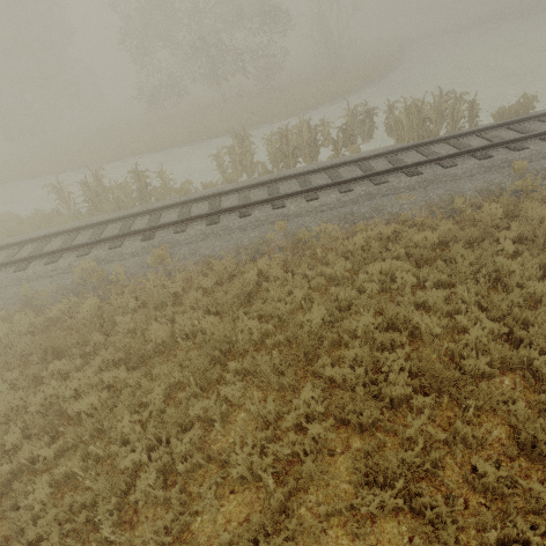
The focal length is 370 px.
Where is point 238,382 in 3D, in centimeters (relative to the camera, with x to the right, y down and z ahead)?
(-60, 192, 637)

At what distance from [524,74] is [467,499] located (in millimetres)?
24870

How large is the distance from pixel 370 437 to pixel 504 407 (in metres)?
1.79

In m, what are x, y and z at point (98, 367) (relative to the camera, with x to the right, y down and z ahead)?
(-3.47, 1.89, 7.28)

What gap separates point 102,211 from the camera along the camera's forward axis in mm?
15263

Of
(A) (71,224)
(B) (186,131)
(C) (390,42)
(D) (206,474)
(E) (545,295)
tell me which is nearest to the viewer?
(D) (206,474)

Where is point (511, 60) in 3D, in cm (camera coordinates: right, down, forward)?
(1564, -1384, 2510)

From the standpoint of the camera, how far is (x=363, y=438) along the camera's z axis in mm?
5170

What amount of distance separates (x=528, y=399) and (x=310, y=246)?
18.3 feet

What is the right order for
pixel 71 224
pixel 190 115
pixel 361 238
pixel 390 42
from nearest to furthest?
pixel 361 238 < pixel 71 224 < pixel 190 115 < pixel 390 42

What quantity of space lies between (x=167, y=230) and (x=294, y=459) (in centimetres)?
800

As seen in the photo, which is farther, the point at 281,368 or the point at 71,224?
the point at 71,224

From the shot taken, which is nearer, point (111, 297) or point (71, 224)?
point (111, 297)

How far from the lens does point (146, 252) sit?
34.5 feet

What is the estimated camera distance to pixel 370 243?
8355 millimetres

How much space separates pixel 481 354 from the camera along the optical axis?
596 centimetres

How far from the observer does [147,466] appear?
5.36 meters

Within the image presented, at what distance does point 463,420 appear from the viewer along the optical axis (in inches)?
198

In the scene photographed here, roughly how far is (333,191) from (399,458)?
8.13m

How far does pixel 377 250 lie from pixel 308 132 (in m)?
8.83

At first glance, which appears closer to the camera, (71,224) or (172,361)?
(172,361)

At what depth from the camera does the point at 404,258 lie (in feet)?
27.2

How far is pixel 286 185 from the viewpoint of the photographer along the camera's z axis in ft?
40.0
